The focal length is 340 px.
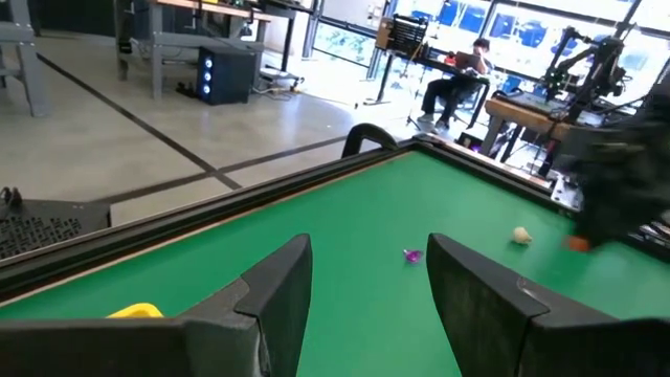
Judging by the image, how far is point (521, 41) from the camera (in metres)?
3.346

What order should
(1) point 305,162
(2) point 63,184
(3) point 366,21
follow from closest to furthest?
(2) point 63,184 → (1) point 305,162 → (3) point 366,21

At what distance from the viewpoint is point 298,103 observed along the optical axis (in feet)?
11.708

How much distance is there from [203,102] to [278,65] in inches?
53.79

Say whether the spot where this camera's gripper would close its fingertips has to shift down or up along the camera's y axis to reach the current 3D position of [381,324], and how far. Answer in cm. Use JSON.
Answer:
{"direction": "down", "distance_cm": 9.1}

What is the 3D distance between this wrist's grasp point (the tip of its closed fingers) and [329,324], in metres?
0.181

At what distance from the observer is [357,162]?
56.4 centimetres

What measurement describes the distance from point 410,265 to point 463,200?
0.237m

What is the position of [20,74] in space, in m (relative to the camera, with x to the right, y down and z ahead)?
(-1.888, -0.691, 1.995)

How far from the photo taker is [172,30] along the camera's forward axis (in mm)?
2783

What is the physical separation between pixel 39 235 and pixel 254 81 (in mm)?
2915

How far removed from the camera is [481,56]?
3286 mm

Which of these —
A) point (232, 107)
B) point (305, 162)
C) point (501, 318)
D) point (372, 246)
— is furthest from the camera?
point (232, 107)

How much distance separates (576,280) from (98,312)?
507mm

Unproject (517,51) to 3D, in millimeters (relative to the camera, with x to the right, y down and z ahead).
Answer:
(1797, -1400, 3374)

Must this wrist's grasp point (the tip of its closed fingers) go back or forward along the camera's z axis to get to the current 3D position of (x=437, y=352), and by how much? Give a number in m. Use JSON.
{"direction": "forward", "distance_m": 0.159}

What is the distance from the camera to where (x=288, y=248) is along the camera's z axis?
0.094m

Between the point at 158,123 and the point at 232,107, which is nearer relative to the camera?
the point at 158,123

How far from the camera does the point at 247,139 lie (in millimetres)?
2458

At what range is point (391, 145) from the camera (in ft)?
2.106

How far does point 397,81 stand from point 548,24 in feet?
5.041

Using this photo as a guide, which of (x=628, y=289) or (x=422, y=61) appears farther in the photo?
(x=422, y=61)

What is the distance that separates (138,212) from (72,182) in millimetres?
388

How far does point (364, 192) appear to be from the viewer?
0.503 metres

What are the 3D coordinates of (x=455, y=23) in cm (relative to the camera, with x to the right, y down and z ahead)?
(122.4, -175.0, 351.3)

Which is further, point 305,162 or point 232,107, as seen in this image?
point 232,107

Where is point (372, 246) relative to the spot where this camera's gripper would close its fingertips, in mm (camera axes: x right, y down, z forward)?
(28, 43, 275)
